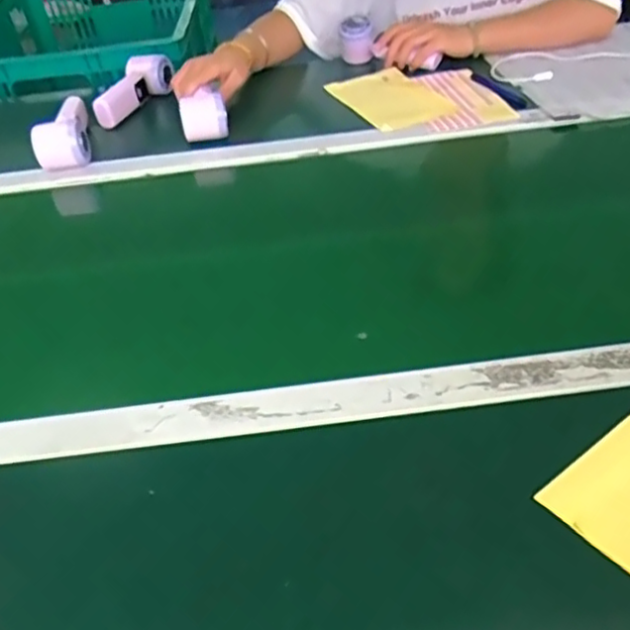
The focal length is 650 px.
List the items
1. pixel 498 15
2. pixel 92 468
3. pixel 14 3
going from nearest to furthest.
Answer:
1. pixel 92 468
2. pixel 498 15
3. pixel 14 3

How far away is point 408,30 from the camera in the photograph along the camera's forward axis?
1.007 m

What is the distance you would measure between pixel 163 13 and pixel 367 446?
1.536 meters

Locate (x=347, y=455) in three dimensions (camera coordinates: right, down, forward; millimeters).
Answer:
(23, 100, 467)

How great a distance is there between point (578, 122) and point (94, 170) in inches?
24.05

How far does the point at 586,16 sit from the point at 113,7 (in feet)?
3.842

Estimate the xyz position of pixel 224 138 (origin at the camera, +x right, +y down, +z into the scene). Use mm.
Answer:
(-119, -232, 858)

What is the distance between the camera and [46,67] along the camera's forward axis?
3.583ft

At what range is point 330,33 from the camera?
1113 millimetres

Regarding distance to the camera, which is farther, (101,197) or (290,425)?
(101,197)

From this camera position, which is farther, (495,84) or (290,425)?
(495,84)

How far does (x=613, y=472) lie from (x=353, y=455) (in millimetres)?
170

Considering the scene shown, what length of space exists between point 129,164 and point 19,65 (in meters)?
0.428

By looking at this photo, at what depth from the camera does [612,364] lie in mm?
477

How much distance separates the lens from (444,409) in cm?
46.1

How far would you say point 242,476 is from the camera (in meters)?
0.473

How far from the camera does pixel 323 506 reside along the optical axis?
47.1 centimetres

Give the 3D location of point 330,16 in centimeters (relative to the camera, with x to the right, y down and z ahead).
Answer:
(2.6, -50.6, 110.7)

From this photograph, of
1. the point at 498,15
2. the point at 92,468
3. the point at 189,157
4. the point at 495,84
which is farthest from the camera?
the point at 498,15

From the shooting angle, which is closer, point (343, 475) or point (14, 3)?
point (343, 475)

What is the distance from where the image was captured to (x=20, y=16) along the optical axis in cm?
164.0

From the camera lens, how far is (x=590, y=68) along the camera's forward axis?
2.965 feet
